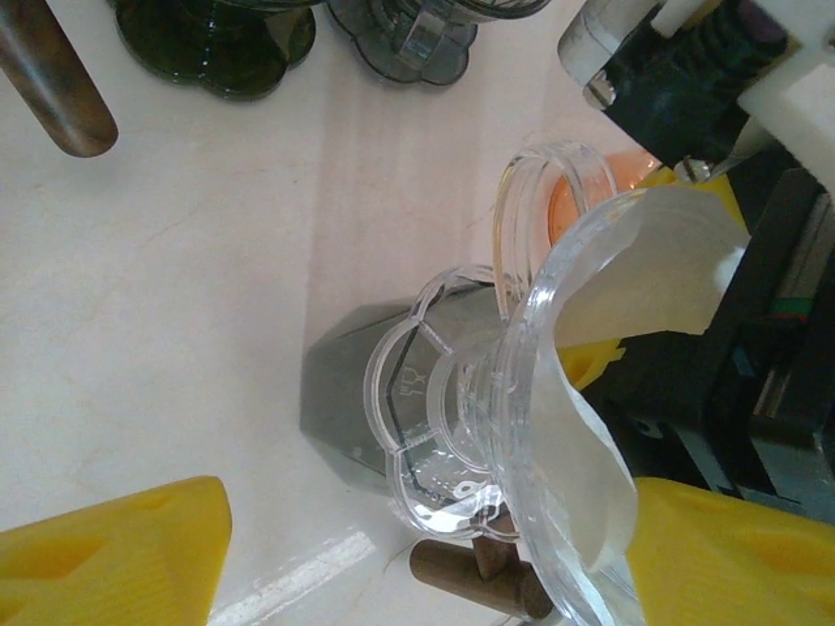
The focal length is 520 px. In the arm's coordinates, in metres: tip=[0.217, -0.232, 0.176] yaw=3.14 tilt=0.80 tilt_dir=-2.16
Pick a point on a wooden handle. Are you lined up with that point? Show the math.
Wooden handle: at (39, 59)
Spot straight below the gripper: (253, 450)
Offset right in the picture: about -0.082 m
Offset up in the picture: about 0.123 m
Picture right, in the arm's axes = (cos(yaw), sin(yaw)) = (cos(3.14), sin(3.14)) = (-1.000, 0.002)
Picture up, in the arm's axes = (-sin(yaw), cos(yaw)) = (-0.002, -1.000)
Move = offset right * picture right + offset up * picture up = -0.082 * (-1.000, 0.002) + 0.123 * (-0.002, -1.000) = (0.082, -0.123) m
Goal = tip + move = (0.217, -0.232) + (0.082, -0.123) = (0.299, -0.355) m
Length of the move = sqrt(0.082^2 + (-0.123)^2) = 0.148 m
Lined up (within 0.02 m)? 0.148 >= 0.02, so no
